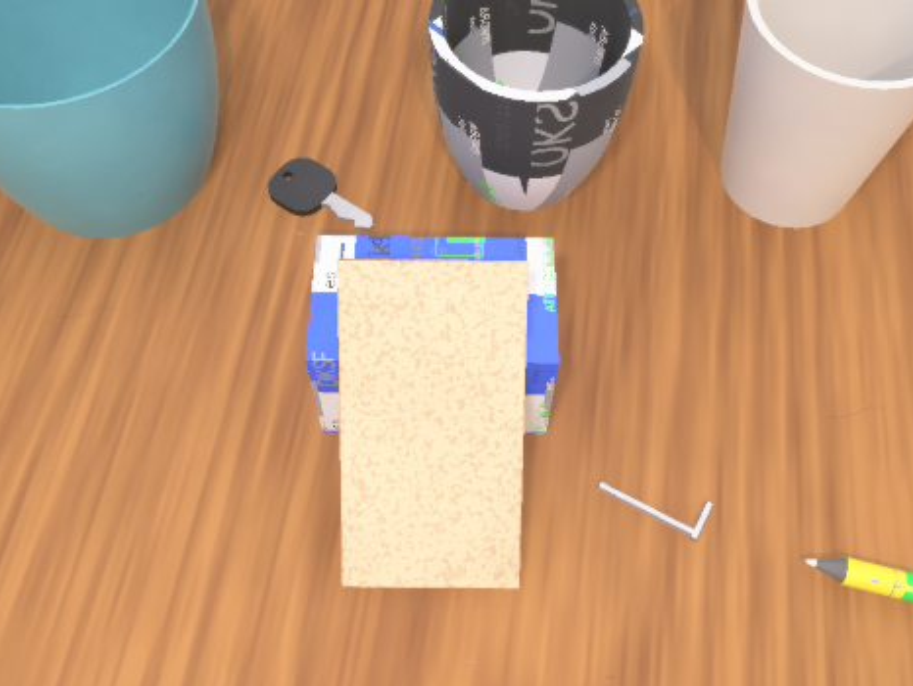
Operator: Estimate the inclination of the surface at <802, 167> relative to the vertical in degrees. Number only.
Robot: 7
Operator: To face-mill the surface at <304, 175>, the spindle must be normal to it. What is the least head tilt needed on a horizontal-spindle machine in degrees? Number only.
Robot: 90
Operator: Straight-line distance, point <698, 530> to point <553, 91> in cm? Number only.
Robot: 15.0
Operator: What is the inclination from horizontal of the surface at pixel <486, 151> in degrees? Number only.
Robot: 83
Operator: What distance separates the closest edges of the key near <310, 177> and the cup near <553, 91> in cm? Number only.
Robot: 3.8
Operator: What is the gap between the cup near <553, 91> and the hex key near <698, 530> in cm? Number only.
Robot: 11.0
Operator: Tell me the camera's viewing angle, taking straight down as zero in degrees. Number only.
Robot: 30
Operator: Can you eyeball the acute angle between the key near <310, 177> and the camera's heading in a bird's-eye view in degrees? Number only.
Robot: 55
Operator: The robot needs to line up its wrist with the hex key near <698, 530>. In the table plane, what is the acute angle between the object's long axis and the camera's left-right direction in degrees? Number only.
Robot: 30
